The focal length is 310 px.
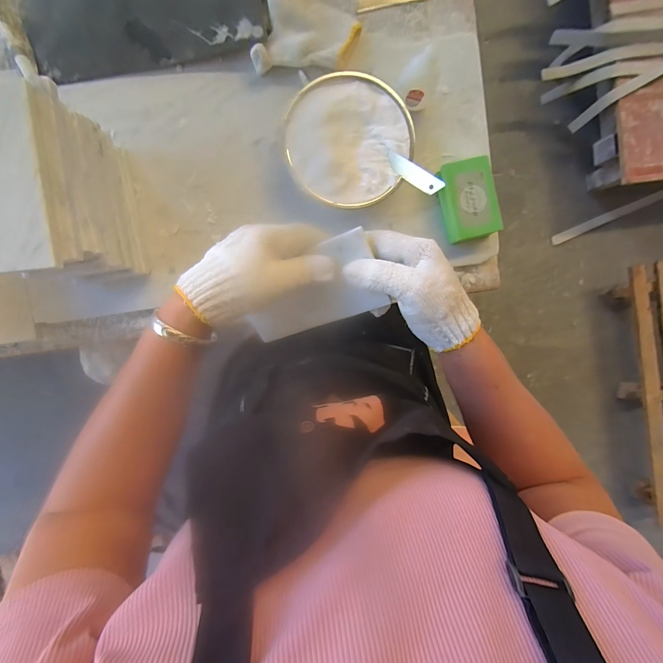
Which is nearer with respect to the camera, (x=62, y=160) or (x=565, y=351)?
(x=62, y=160)

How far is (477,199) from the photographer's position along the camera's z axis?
377 millimetres

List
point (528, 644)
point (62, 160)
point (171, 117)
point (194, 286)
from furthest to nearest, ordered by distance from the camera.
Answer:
point (171, 117), point (62, 160), point (194, 286), point (528, 644)

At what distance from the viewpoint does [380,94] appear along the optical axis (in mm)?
354

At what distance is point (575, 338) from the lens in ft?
4.518

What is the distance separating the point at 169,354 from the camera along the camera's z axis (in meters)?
0.252

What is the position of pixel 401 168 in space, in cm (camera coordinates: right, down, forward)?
(8.1, -18.9, 35.8)

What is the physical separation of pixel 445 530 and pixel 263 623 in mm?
109

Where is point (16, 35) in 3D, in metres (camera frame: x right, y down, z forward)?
(-0.364, -0.343, 0.359)

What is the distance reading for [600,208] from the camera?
118.2cm

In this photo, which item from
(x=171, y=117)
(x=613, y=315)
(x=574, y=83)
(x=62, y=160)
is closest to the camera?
(x=62, y=160)

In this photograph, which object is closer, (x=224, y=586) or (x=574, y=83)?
(x=224, y=586)

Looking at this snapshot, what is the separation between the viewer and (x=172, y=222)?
1.286ft

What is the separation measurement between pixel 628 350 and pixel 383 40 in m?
1.589

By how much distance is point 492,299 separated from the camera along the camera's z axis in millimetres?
1410

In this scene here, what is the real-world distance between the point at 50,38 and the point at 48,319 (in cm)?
32.8

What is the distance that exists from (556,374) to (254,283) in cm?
162.4

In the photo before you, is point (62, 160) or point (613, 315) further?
point (613, 315)

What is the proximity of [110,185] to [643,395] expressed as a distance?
1.932 metres

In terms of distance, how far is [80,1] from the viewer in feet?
1.146

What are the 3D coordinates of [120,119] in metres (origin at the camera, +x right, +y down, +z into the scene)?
(-0.257, -0.258, 0.378)

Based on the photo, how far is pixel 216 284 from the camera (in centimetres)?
24.3

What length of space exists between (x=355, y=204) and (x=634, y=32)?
1389 millimetres
